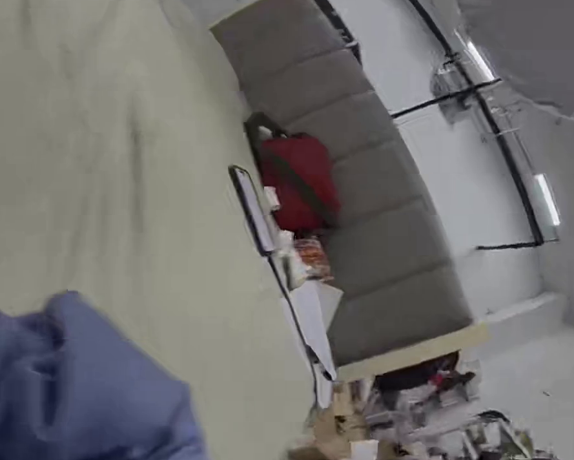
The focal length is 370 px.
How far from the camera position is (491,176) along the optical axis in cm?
567.5

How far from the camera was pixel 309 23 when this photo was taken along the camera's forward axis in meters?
1.016

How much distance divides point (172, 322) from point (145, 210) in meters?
0.098

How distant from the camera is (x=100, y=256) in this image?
21.2 centimetres

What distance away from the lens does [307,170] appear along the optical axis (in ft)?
2.681

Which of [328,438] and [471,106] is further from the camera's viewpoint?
[471,106]

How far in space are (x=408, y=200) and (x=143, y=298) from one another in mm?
751

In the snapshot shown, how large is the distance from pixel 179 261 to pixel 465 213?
623.6 cm

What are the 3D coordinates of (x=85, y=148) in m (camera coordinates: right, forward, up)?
(-0.144, 0.241, 0.066)

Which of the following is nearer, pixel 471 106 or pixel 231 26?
pixel 231 26

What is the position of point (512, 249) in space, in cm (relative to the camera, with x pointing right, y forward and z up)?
(378.2, 552.3, -14.6)

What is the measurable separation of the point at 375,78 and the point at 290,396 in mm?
6456

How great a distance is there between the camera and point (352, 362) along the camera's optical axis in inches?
32.82

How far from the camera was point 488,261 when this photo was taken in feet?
18.384

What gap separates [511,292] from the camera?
17.957 feet

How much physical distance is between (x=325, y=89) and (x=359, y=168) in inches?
9.45

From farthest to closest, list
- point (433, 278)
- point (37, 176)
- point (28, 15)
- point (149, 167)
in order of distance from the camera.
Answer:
1. point (433, 278)
2. point (149, 167)
3. point (28, 15)
4. point (37, 176)

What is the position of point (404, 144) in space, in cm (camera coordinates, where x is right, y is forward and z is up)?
(30.1, 90.8, 22.1)

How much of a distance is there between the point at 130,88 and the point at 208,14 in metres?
2.600

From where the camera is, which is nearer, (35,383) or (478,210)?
(35,383)

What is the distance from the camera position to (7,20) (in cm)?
19.9

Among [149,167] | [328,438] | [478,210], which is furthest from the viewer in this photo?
[478,210]

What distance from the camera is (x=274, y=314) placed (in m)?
0.534
